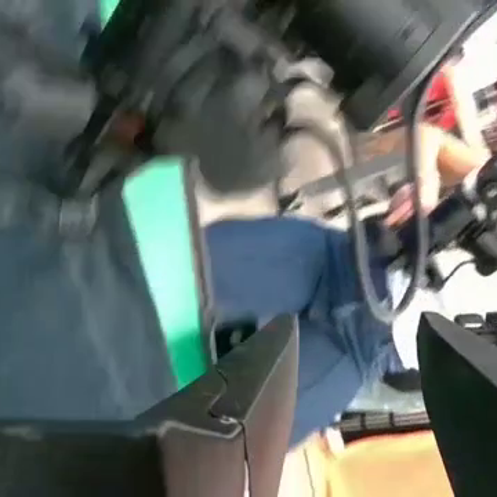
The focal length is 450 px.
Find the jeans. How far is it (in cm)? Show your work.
Position in the image: (282, 260)
Opposite edges: (252, 221), (351, 399)
Apparent size = sqrt((351 - 252)^2 + (399 - 221)^2) = 204 px
Real size: about 37.0 cm
Depth = focal length * real size / apparent size = 450 * 37.0 / 204 = 81.6 cm
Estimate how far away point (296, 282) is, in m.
0.797
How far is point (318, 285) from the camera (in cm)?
84.2
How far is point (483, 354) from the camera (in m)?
0.080
